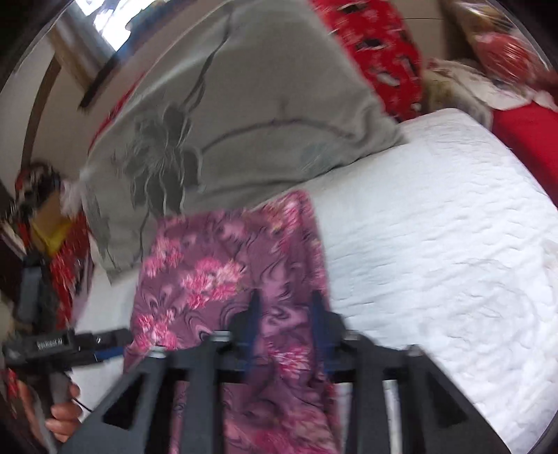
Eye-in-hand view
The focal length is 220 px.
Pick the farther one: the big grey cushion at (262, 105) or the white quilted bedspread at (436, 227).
big grey cushion
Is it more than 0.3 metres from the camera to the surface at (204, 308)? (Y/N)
N.
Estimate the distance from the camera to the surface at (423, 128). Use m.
0.217
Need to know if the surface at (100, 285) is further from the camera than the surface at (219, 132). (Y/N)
Y.
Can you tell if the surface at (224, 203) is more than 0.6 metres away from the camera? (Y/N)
N.
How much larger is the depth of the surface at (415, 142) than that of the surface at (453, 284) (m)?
0.092
